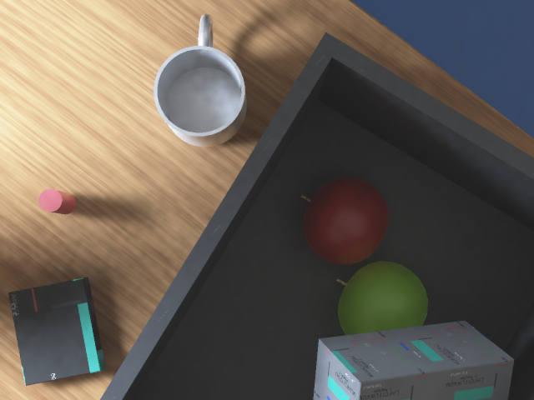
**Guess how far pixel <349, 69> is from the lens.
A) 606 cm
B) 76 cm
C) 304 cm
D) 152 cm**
B) 76 cm

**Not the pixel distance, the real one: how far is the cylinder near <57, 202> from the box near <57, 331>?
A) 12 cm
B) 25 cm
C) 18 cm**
A) 12 cm

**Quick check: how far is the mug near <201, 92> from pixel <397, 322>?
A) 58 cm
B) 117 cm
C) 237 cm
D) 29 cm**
D) 29 cm

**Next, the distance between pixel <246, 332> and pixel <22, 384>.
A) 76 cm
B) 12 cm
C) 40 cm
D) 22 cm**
D) 22 cm

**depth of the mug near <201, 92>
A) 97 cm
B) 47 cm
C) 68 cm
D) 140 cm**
A) 97 cm

